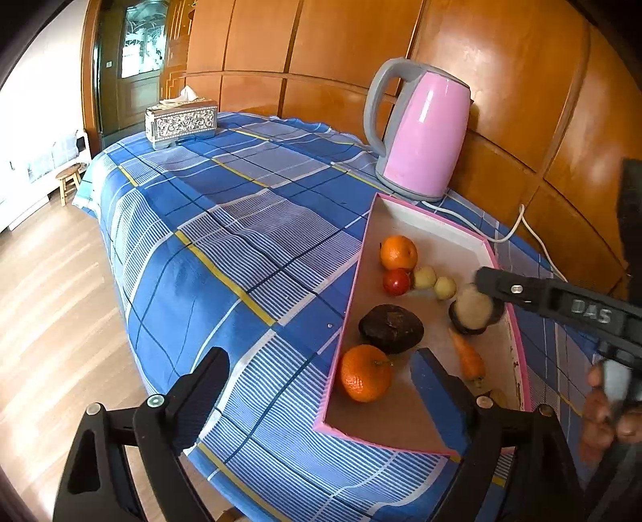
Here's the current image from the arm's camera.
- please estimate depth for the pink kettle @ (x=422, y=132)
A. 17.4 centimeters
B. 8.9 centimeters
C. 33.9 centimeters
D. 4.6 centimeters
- C
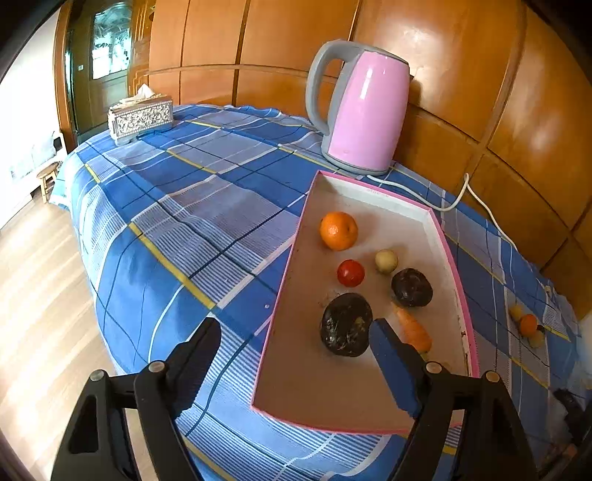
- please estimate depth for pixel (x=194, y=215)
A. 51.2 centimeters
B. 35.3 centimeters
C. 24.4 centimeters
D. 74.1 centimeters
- C
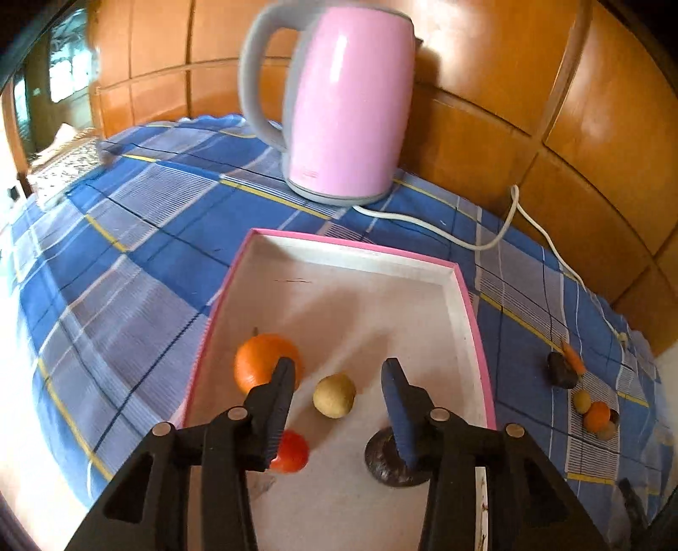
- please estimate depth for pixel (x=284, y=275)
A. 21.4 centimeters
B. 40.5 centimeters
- A
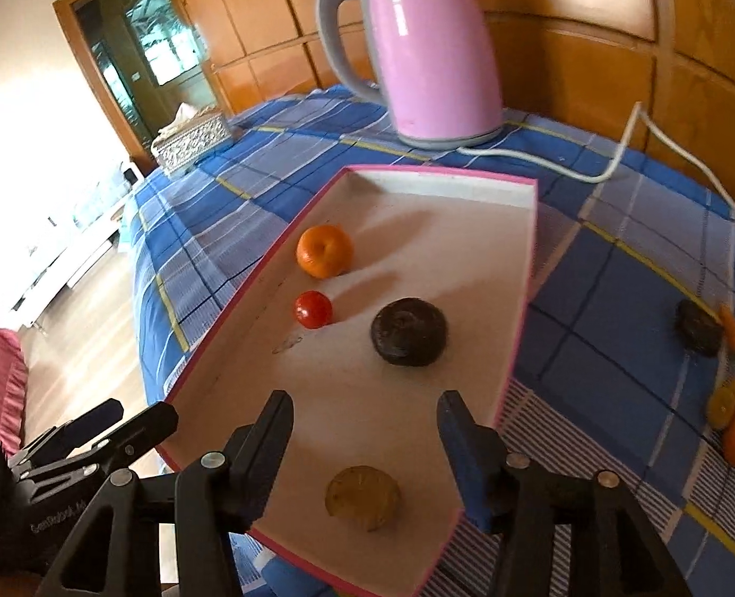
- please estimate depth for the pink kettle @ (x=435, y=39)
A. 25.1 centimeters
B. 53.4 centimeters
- A
